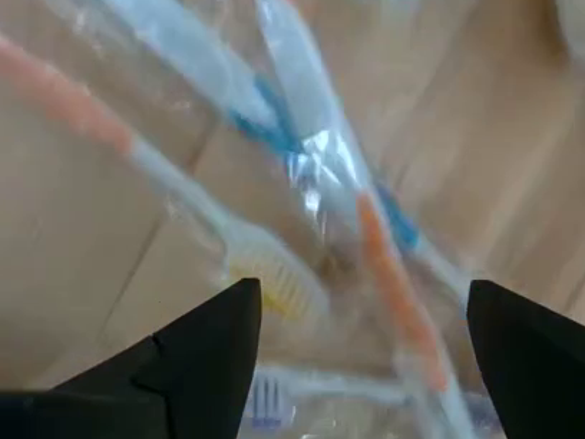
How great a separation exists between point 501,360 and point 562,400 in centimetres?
1.9

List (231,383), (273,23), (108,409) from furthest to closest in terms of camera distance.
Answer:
(273,23) > (231,383) > (108,409)

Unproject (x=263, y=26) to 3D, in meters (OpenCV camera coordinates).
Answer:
(-0.008, -0.051, 0.123)

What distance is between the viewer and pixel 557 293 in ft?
0.469

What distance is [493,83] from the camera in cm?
13.2

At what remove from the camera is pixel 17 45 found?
119mm

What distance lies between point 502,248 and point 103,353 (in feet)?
0.391

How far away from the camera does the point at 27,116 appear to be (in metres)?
0.121

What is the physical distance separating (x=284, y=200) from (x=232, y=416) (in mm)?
61

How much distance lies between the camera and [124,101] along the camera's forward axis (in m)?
0.123

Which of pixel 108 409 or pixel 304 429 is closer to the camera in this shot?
pixel 108 409

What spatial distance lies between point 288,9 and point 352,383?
0.354 feet

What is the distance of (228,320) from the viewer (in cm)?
8.3

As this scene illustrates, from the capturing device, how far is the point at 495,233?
0.138 m

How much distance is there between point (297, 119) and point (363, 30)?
0.030m

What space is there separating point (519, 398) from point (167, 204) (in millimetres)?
95

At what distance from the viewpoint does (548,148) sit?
13.6 centimetres

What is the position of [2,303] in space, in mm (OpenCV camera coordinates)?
(-76, 22, 127)

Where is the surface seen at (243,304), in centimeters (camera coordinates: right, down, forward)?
(-0.9, 1.6, 9.1)

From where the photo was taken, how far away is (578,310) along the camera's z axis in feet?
0.474

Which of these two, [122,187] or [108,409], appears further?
[122,187]

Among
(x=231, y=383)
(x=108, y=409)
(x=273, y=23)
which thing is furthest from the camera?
(x=273, y=23)
